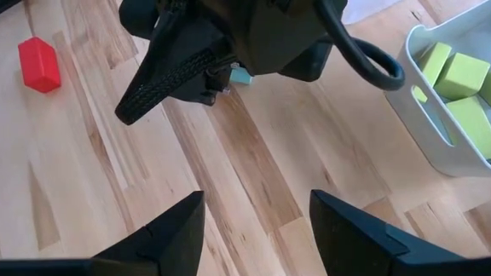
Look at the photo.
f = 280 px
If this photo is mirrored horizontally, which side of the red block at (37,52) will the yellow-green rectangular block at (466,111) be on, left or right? Left
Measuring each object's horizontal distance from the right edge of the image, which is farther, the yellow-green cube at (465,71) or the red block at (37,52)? The red block
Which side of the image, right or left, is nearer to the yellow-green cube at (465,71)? Right
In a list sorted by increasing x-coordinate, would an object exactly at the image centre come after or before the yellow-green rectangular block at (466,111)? Before
